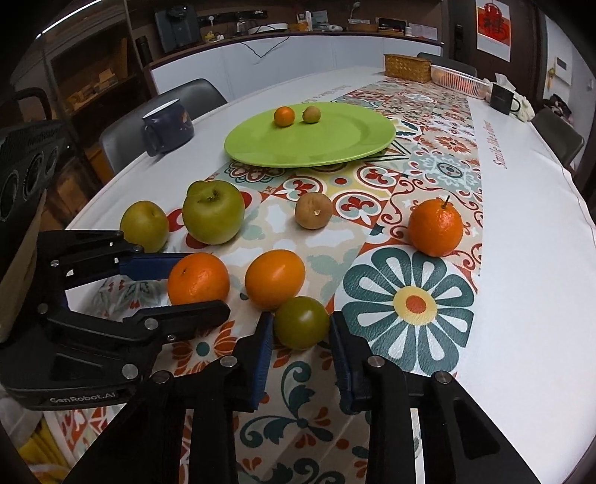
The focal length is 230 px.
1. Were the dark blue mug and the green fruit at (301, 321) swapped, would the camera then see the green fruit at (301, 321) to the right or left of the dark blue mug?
left
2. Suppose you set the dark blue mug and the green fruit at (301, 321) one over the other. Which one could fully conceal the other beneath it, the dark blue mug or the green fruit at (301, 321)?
the dark blue mug
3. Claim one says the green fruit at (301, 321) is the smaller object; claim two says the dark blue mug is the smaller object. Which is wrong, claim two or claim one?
claim two
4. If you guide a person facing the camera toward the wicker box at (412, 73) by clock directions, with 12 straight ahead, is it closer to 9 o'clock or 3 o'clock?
9 o'clock
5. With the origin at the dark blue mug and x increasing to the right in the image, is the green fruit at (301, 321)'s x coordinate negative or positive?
positive
